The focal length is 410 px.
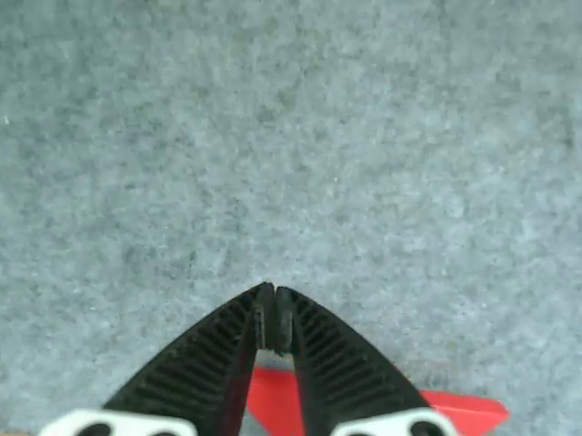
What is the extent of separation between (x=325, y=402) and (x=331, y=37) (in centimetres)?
10.1

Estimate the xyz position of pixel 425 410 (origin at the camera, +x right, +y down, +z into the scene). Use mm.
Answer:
(23, 36, 78)

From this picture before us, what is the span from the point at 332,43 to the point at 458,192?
61 millimetres

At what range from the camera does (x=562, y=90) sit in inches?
4.95

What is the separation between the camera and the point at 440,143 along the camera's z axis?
5.06 inches

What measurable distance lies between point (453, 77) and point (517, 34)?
0.022 m

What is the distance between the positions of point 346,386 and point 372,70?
0.297ft

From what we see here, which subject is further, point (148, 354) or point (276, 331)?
point (148, 354)

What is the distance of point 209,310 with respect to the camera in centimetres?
13.8

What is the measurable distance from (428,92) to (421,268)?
56mm

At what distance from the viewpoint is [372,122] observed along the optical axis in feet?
0.419

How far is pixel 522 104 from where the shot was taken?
126mm

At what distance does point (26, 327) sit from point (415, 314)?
0.429 ft

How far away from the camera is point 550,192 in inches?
5.13

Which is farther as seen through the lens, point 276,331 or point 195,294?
point 195,294

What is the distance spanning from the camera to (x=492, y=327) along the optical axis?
0.452 ft

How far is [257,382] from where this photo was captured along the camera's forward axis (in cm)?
13.2

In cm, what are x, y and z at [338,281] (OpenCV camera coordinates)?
(1.2, 2.1, 13.6)

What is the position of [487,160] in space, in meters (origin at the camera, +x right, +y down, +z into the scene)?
(0.058, -0.018, 0.129)

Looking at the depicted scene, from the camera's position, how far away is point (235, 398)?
0.091m
